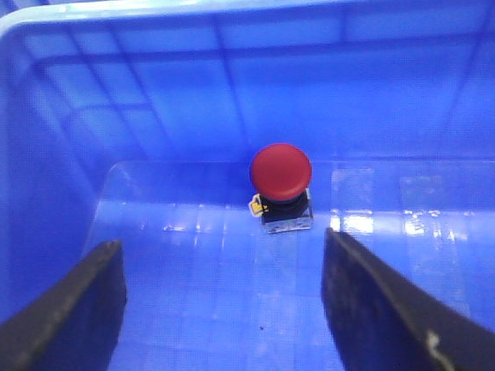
Q: What does the red button located at x=280, y=168 measure across? I need it in centimeters.
A: 3.6
Q: Next, the distance between the blue bin located at x=94, y=123 and the red button located at x=280, y=168. I need it in centimeters.
A: 15.5
